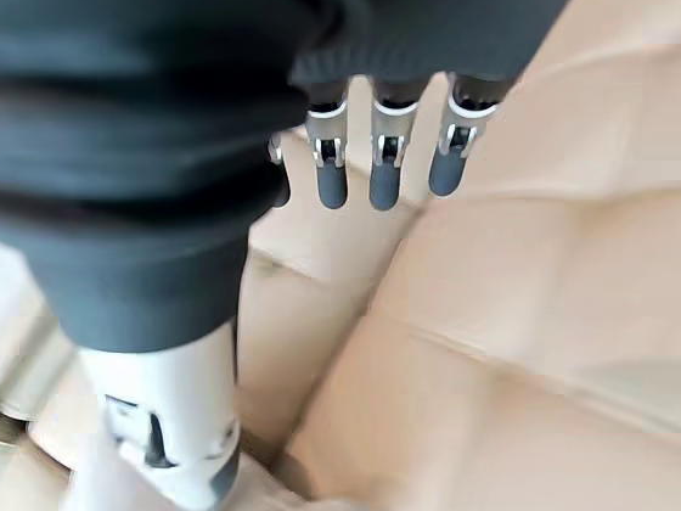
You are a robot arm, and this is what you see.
(1) camera distance: pixel (572, 389) less than pixel (249, 280)? (yes/no)
Solution: yes
(2) i need the depth for pixel (397, 142)
Reply in plain English.
Solution: The image puts pixel (397, 142) at a depth of 0.154 m.
(3) What is the depth value of pixel (662, 15)? Reply in plain English.
Solution: In camera coordinates, pixel (662, 15) has a depth of 0.455 m.
